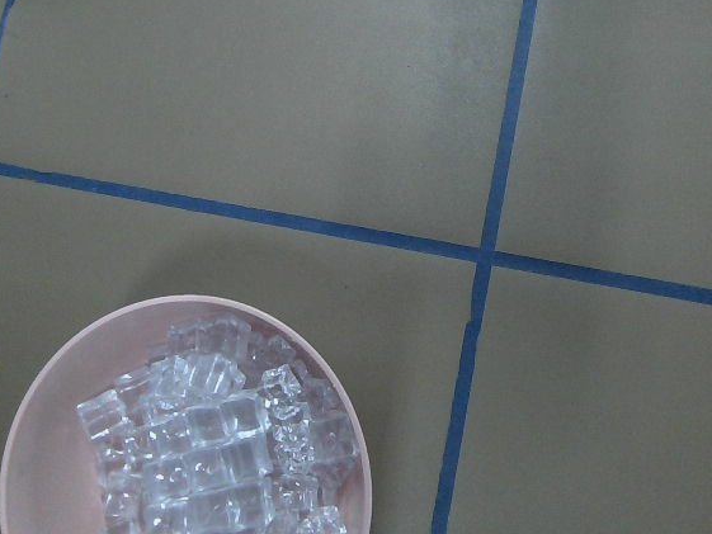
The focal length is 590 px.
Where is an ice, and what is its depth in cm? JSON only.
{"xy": [163, 476], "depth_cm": 34.6}
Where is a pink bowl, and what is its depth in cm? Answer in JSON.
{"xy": [47, 486], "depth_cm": 34.1}
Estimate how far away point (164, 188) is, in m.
0.43
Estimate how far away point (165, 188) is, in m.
0.43
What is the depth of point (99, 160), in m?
0.44
